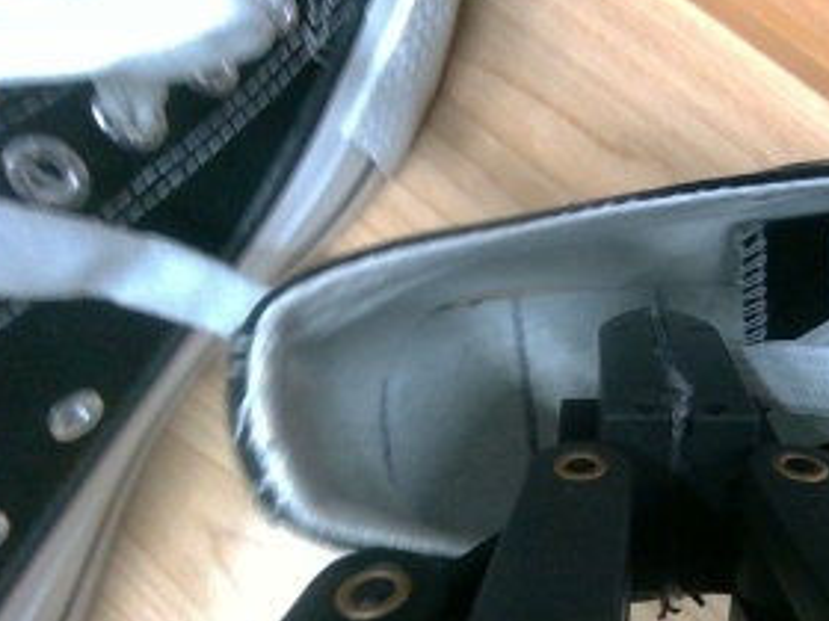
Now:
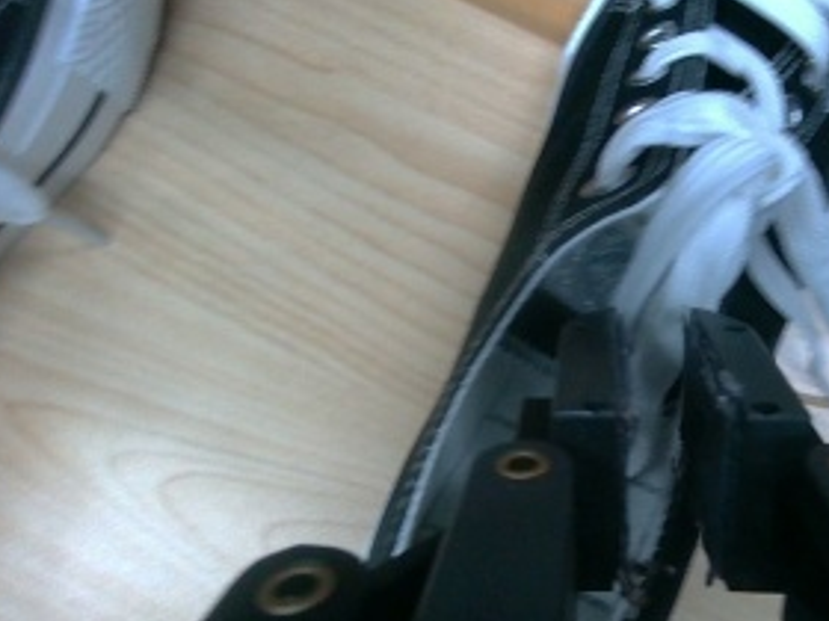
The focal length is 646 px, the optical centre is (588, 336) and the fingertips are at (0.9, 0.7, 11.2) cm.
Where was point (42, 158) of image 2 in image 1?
[299, 241]
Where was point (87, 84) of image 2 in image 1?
[361, 155]
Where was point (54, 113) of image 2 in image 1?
[324, 194]
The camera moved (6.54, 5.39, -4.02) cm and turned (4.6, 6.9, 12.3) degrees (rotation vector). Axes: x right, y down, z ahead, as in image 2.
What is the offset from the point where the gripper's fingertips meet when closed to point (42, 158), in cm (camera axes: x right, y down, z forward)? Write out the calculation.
Match in image 1: (299, 241)
Lens distortion: small
Without the rotation = (299, 241) rotated by (-4.6, -6.9, -12.3) degrees = (193, 365)
Shift in y = 365 − 158 = 207 px
Pixels from centre = 365 − 336 = 29 px
Depth = (focal length × move down − pixels from centre × move ahead) ÷ shift = (646 × 5.39 − 29 × (-4.02)) ÷ 207 = (3481.94 − (-116.58)) ÷ 207 = 3598.52 ÷ 207 = 17.4 cm
Right of the camera = (x − centre x) × depth ÷ focal length = (42 − 588) × 17.4 ÷ 646 = -14.7 cm
Down from the camera = (y − centre y) × depth ÷ focal length = (158 − 336) × 17.4 ÷ 646 = -4.8 cm
From the fingertips = (right, down, depth) − fingertips = (-14.7, -4.8, 17.4) − (0.9, 0.7, 11.2) = (-15.6, -5.5, 6.2) cm
Would the fingertips close on that exact spot? no
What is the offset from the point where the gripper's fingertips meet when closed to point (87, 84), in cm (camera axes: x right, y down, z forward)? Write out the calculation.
Match in image 1: (361, 155)
Lens distortion: small
Without the rotation = (361, 155) rotated by (-4.6, -6.9, -12.3) degrees = (245, 264)
Shift in y = 264 − 84 = 180 px
Pixels from centre = 264 − 336 = -72 px
Depth = (focal length × move down − pixels from centre × move ahead) ÷ shift = (646 × 5.39 − (-72) × (-4.02)) ÷ 180 = (3481.94 − 289.44) ÷ 180 = 3192.5 ÷ 180 = 17.7 cm
Right of the camera ≈ -13.9 cm
Down from the camera ≈ -7.0 cm
From the fingertips = (right, down, depth) − fingertips = (-13.9, -7.0, 17.7) − (0.9, 0.7, 11.2) = (-14.8, -7.7, 6.5) cm
Would the fingertips close on that exact spot? no
